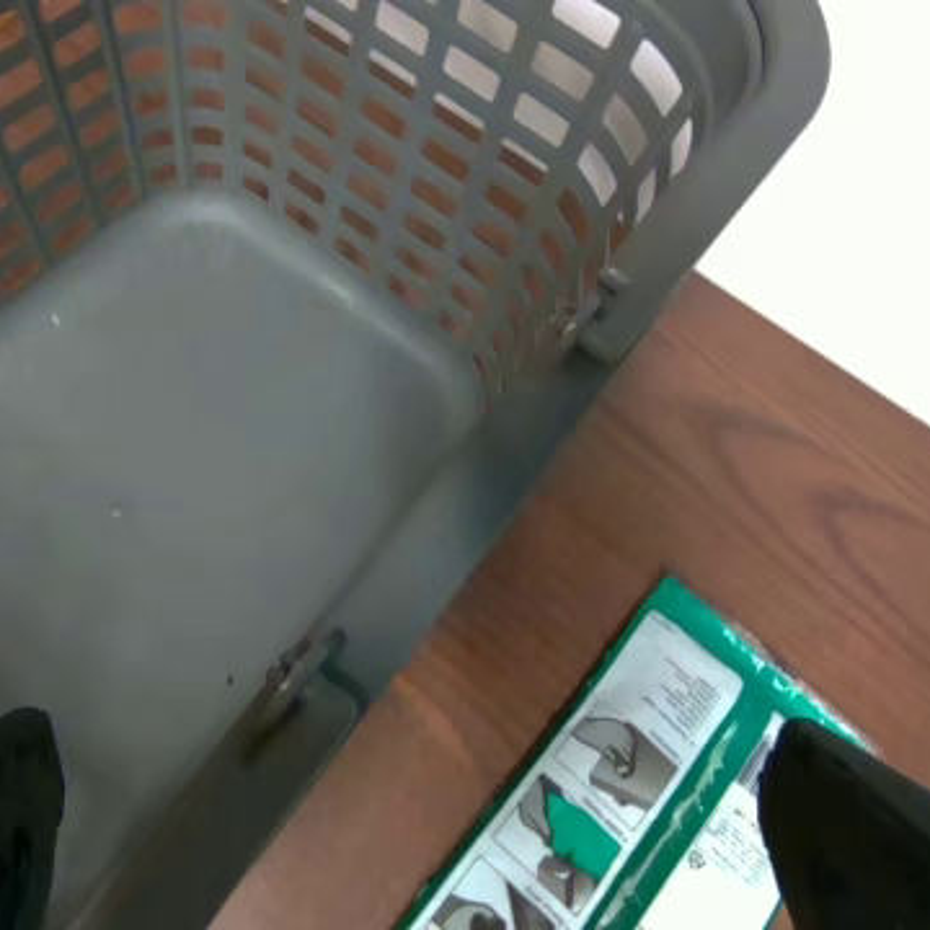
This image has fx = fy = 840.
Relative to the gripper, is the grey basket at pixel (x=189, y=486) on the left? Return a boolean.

True

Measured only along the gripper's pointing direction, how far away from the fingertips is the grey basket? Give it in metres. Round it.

Approximately 0.32 m.

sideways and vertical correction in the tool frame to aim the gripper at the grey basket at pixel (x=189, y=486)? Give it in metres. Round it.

0.12 m left, 0.13 m down.

